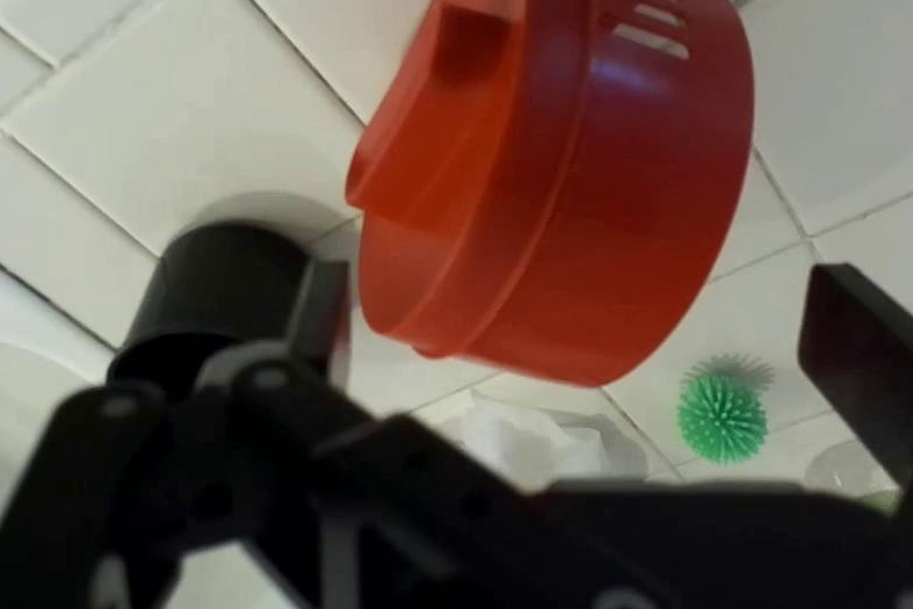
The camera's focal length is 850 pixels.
Set the gripper width for the green spiky ball @ (723,417): how wide is it? 3.7 centimetres
Estimate the distance between the camera and the black cup @ (220,284). 31.6 centimetres
Tell me: the green spiky ball @ (723,417) or the red round container @ (604,167), which is nearer the camera? The red round container
